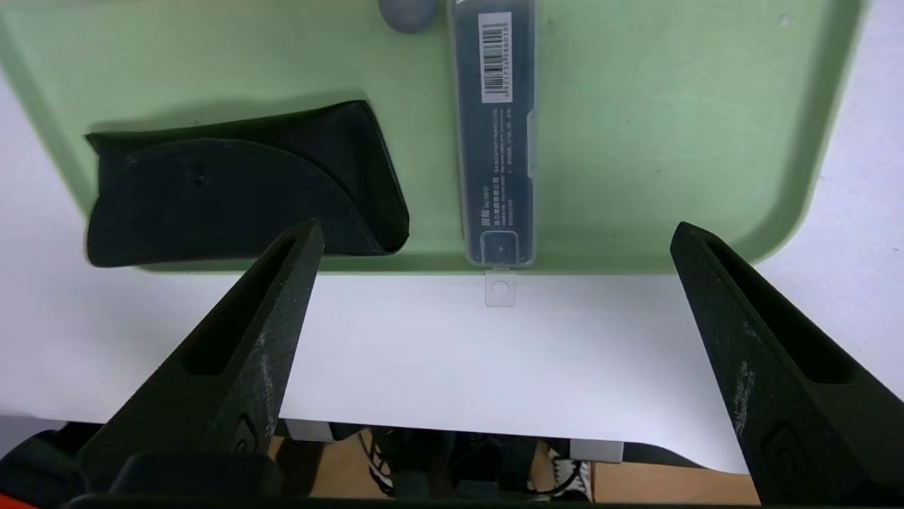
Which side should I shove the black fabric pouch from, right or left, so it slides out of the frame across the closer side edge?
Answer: right
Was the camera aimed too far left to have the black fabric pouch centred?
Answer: no
